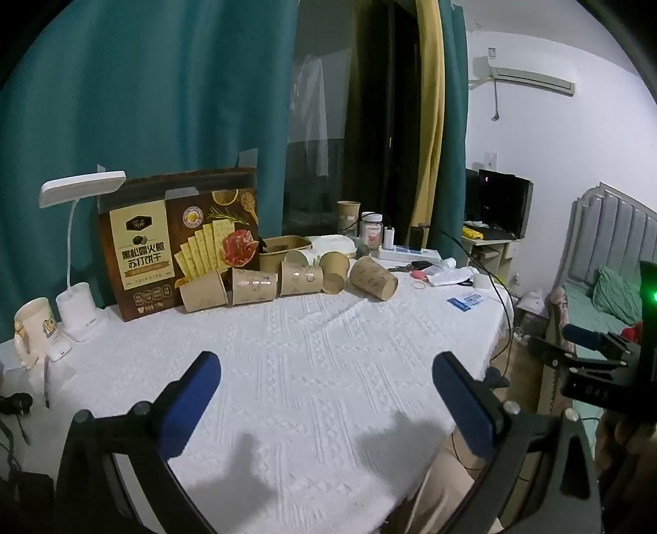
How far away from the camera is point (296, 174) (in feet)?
4.791

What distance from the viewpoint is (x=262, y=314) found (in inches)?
17.80

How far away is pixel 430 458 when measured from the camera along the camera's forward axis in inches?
8.03

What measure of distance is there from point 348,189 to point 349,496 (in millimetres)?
1388

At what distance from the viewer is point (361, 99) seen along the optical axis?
1.124 metres

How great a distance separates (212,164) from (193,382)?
0.598 m

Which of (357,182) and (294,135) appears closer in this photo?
(357,182)

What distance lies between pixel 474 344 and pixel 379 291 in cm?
21.0

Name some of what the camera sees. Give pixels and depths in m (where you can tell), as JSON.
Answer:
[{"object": "white desk lamp", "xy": [76, 305]}, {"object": "white tablecloth", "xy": [312, 369], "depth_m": 0.332}, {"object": "mug", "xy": [35, 324]}, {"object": "cracker box", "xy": [180, 242], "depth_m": 0.419}]

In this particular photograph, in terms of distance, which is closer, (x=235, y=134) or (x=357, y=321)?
(x=357, y=321)

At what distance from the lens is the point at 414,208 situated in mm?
1067

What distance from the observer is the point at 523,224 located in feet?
4.621

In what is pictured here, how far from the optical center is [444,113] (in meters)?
0.920

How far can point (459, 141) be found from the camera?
948 mm

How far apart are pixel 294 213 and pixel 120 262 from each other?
1.146 m

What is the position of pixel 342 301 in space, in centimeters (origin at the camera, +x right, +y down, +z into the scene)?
(3.4, 4.2, 50.8)

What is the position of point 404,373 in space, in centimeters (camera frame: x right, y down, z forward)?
(11.2, 13.1, 32.7)

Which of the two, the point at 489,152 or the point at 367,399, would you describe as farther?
the point at 489,152
